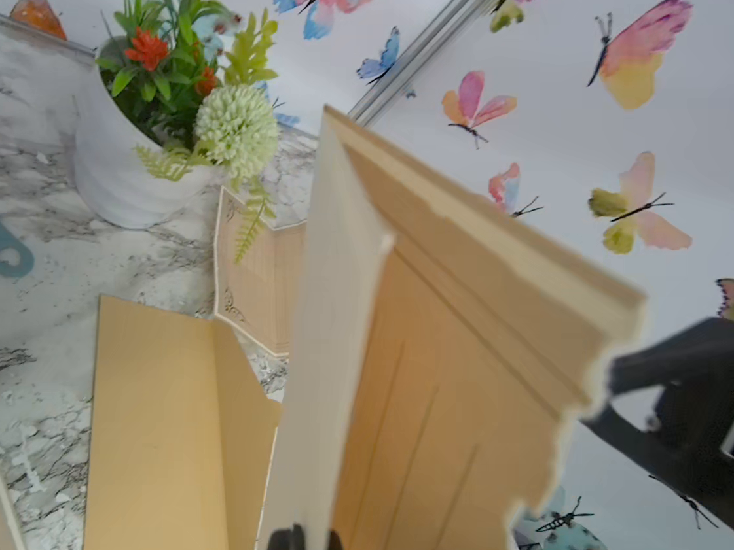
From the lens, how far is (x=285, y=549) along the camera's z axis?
0.266 ft

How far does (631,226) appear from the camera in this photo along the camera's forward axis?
657 millimetres

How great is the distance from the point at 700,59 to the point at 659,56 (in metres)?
0.04

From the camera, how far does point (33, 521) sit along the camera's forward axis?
241mm

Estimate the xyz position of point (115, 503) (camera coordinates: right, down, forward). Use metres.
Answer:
(-0.180, 0.154, 0.282)

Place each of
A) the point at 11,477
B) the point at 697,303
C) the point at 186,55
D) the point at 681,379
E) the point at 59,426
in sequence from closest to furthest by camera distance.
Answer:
the point at 681,379 < the point at 11,477 < the point at 59,426 < the point at 186,55 < the point at 697,303

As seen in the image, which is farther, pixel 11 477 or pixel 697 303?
pixel 697 303

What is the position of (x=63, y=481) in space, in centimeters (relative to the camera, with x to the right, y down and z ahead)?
(-20.7, 13.3, 26.4)

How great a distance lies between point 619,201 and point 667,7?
225mm

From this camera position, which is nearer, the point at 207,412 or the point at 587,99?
the point at 207,412

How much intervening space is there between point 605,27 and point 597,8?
2.9 cm

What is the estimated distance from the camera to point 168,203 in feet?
1.25

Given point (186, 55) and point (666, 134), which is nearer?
point (186, 55)

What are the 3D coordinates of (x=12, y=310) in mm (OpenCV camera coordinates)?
(-264, 25, 289)

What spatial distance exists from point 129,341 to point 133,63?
20.8 centimetres

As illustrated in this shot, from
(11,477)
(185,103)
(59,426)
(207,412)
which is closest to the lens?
(11,477)

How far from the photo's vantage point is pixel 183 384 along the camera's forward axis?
372 mm

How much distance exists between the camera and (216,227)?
1.597ft

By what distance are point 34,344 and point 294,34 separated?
0.53m

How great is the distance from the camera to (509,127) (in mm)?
740

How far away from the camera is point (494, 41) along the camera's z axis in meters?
0.75

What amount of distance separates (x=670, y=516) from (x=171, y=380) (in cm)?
65.6

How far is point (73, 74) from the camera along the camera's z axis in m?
0.44
